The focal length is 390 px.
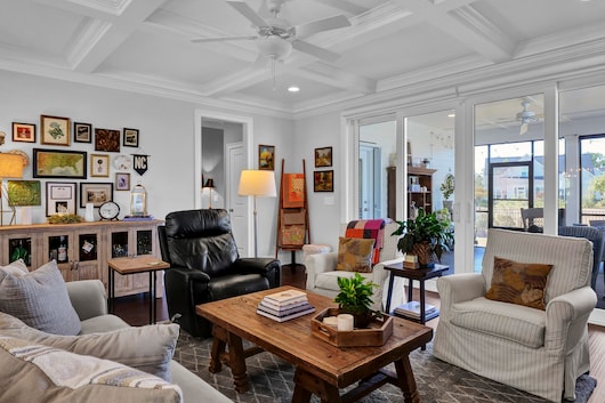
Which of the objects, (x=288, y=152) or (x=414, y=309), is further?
(x=288, y=152)

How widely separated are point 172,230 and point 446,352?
2488mm

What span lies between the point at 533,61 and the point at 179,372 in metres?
3.88

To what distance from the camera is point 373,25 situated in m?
3.01

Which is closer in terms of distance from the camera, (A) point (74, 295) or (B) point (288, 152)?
(A) point (74, 295)

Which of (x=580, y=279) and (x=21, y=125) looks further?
(x=21, y=125)

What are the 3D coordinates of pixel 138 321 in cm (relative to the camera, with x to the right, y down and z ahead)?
(-150, 110, 364)

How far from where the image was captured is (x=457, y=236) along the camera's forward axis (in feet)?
14.1

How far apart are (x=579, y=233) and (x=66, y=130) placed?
5314 mm

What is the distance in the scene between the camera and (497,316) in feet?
7.83

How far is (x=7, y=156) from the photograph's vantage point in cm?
361

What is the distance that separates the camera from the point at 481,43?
3.21 m

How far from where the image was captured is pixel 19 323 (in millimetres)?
1158

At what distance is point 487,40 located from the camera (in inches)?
124

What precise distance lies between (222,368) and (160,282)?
2.16 metres

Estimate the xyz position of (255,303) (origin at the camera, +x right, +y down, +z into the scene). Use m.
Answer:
(-0.32, 0.69, 2.67)

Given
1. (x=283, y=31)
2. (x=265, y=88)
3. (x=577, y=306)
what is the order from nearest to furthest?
(x=577, y=306), (x=283, y=31), (x=265, y=88)

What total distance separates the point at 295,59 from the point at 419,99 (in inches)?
66.3

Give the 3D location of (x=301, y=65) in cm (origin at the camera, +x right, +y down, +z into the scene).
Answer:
(0, -139, 394)

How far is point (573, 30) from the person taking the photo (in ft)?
10.5

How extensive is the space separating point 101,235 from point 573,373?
4232 mm

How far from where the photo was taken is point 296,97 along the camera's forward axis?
564cm

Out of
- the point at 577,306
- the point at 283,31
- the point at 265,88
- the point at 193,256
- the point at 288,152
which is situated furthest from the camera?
the point at 288,152
